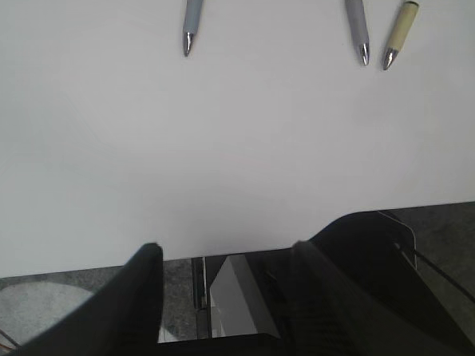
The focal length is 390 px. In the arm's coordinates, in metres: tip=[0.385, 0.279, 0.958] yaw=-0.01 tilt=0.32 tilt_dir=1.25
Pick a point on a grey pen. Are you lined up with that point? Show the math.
Grey pen: pixel (195, 12)
Where the gripper would land: (199, 192)
Error right in the picture ≈ -0.003 m
Error up in the picture ≈ 0.137 m
Picture right, in the arm's axes = (cos(yaw), sin(yaw)) = (cos(-0.01), sin(-0.01)) = (1.000, -0.010)
Picture up, in the arm's axes = (-sin(yaw), cos(yaw)) = (0.010, 1.000)
Move = error right × picture right + error up × picture up = -0.003 × (1.000, -0.010) + 0.137 × (0.010, 1.000) = (-0.002, 0.137) m
Goal = tip + move = (0.385, 0.279) + (-0.002, 0.137) = (0.383, 0.416) m
Distance to move = √((-0.002)² + 0.137²) = 0.137 m
Lined up (within 0.02 m)? 0.137 ≥ 0.02, so no
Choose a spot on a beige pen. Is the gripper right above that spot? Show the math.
Beige pen: pixel (412, 2)
Where the gripper would land: (199, 192)
Error right in the picture ≈ 0.167 m
Error up in the picture ≈ 0.151 m
Picture right, in the arm's axes = (cos(yaw), sin(yaw)) = (cos(-0.01), sin(-0.01)) = (1.000, -0.010)
Picture up, in the arm's axes = (-sin(yaw), cos(yaw)) = (0.010, 1.000)
Move = error right × picture right + error up × picture up = 0.167 × (1.000, -0.010) + 0.151 × (0.010, 1.000) = (0.169, 0.149) m
Goal = tip + move = (0.385, 0.279) + (0.169, 0.149) = (0.554, 0.428) m
Distance to move = √(0.169² + 0.149²) = 0.225 m
Lined up (within 0.02 m)? 0.225 ≥ 0.02, so no
